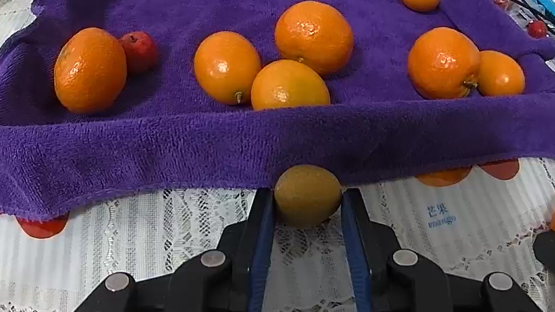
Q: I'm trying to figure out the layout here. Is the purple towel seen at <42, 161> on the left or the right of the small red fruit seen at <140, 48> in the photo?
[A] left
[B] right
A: [A]
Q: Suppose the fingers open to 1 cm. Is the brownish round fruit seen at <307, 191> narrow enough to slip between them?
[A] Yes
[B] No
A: [B]
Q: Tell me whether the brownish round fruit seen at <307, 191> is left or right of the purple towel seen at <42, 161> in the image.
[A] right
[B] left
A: [A]
